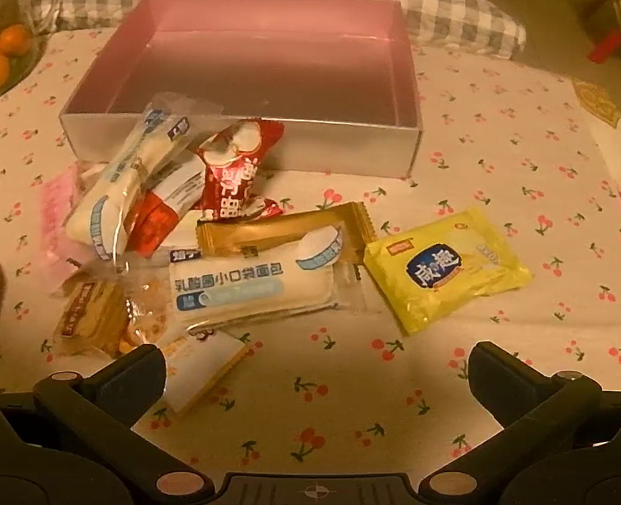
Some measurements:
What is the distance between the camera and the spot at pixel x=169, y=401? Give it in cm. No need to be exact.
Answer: Around 22 centimeters
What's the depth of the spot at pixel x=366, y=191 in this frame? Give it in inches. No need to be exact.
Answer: Around 12 inches
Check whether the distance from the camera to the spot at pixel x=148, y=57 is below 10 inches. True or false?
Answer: False
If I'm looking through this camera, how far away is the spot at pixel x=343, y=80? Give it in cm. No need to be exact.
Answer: Around 39 centimeters
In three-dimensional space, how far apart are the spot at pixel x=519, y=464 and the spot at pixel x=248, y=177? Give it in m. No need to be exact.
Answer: Around 0.22 meters
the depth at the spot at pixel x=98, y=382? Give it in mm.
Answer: Around 95 millimeters
